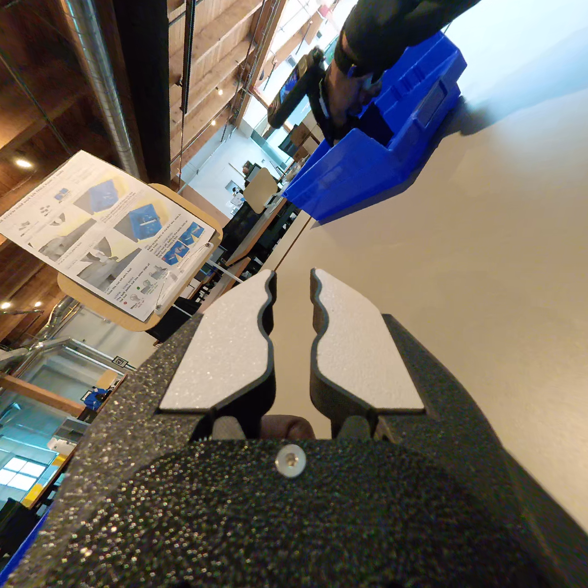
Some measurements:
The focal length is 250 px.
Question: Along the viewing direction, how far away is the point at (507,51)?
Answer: 350 mm.

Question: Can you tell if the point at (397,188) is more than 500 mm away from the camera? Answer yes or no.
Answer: No.

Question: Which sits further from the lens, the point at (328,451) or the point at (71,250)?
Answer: The point at (71,250).

